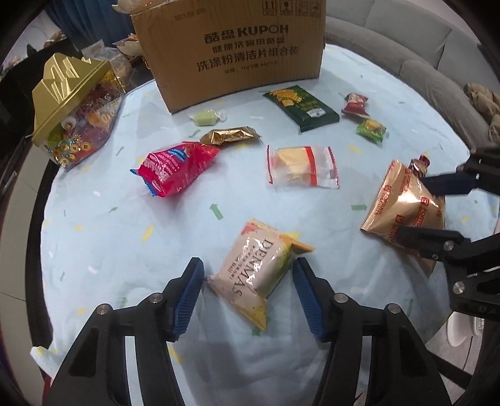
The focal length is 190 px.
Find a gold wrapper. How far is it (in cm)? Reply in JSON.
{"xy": [231, 136], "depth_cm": 16.4}
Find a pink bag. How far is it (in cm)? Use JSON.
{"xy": [174, 169], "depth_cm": 13.5}
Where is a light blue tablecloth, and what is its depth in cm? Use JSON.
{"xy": [124, 234], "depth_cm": 14.5}
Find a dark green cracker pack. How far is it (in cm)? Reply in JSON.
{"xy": [300, 108], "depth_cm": 17.8}
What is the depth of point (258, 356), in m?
0.096
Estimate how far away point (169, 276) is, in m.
0.126
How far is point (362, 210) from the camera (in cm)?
13.2
